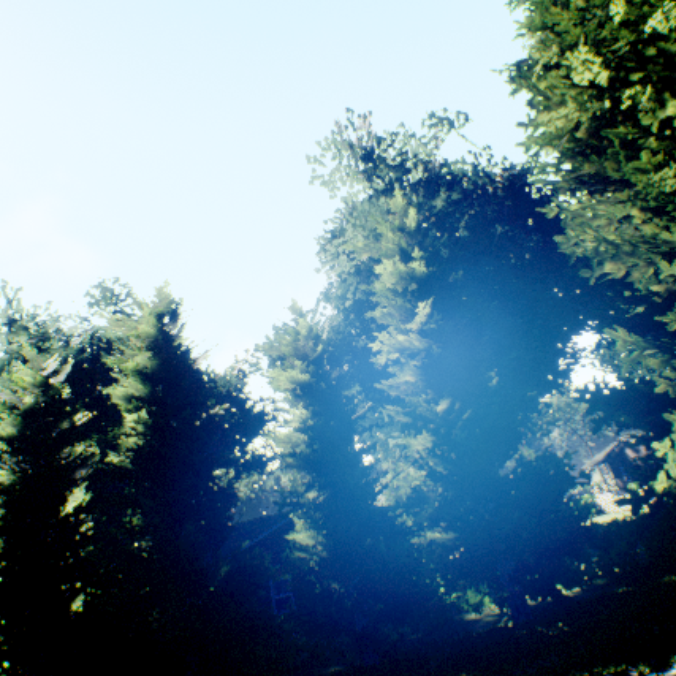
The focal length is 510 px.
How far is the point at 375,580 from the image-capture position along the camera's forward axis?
15.6m

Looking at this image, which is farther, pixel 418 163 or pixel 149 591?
pixel 418 163

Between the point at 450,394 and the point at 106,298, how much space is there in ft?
90.2

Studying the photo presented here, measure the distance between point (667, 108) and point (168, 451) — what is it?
1802cm

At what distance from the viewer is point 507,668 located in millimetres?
12726

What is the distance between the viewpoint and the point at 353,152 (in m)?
28.2

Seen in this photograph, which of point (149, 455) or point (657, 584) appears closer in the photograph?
point (149, 455)

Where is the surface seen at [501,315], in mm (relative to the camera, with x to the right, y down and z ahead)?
(9739, -1340, 30114)

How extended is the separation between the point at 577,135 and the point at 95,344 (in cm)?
3284

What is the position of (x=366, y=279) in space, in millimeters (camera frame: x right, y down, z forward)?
(1473, -3063, 26288)

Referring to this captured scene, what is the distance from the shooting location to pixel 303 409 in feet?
57.6

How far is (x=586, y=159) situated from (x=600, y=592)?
15.3 m

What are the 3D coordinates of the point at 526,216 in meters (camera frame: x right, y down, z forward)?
(11.66, -7.57, 31.03)

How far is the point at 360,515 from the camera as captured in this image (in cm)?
1609

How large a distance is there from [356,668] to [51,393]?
13.1m

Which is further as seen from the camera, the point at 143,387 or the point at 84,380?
the point at 84,380

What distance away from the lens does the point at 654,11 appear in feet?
45.3

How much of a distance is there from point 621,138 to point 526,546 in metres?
13.4

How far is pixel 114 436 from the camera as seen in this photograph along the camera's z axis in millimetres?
16437

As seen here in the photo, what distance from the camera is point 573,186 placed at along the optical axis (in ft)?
57.6

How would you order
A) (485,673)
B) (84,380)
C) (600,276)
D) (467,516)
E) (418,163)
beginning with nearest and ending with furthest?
(485,673), (467,516), (600,276), (418,163), (84,380)

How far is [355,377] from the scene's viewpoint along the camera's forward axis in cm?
3112

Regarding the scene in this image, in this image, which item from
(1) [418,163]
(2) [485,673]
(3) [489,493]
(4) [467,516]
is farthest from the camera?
(1) [418,163]
